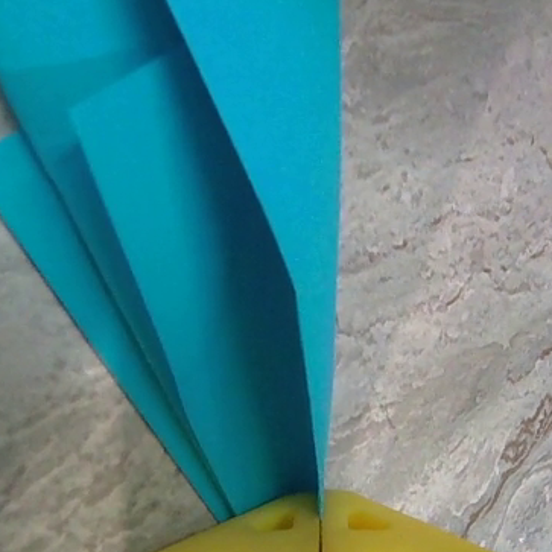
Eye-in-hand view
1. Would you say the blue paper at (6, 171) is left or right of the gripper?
left
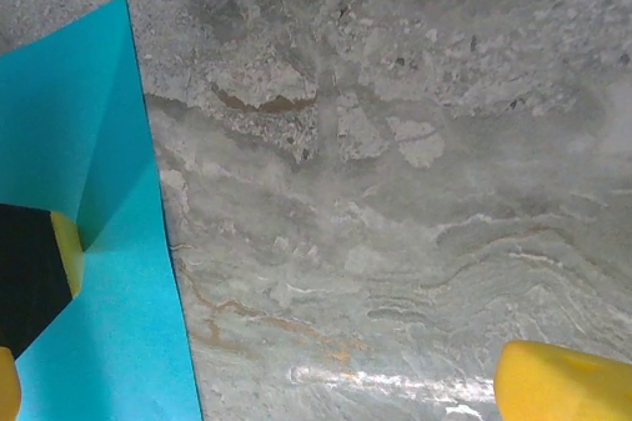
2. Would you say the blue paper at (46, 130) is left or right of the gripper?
left
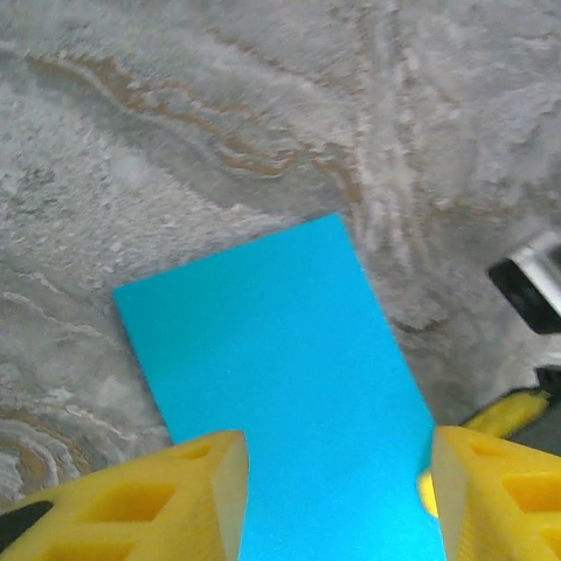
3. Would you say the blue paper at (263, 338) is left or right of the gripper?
left
